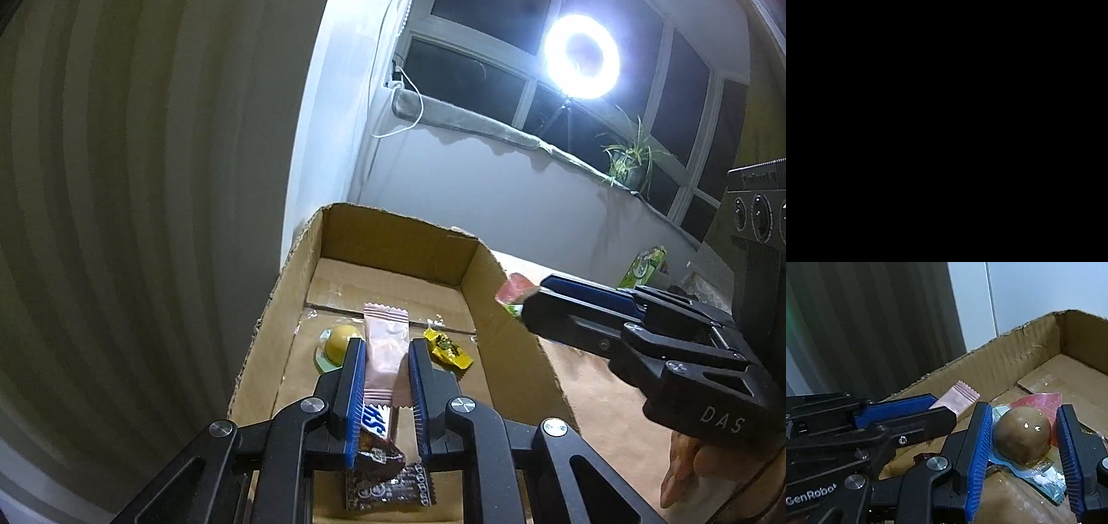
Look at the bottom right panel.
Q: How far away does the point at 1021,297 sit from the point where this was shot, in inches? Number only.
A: 10.4
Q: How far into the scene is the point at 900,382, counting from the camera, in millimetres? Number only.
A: 405
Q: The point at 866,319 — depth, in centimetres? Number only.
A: 33.5
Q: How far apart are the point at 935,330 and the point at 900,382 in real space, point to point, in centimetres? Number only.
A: 12.0
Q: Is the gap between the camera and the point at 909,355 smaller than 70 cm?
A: yep
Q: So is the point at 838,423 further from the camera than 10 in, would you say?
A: nope
